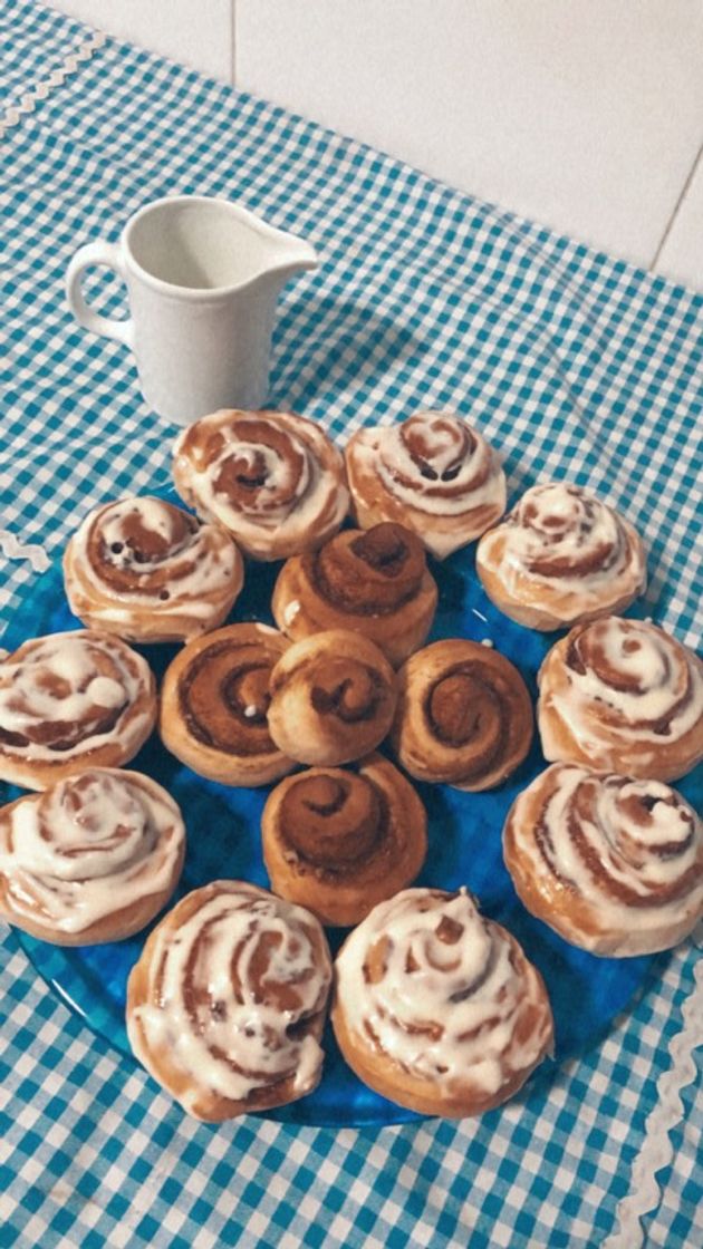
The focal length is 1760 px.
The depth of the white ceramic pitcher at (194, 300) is 71cm.
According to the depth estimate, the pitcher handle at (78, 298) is 77cm from the camera.
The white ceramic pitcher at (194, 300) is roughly 11cm across.
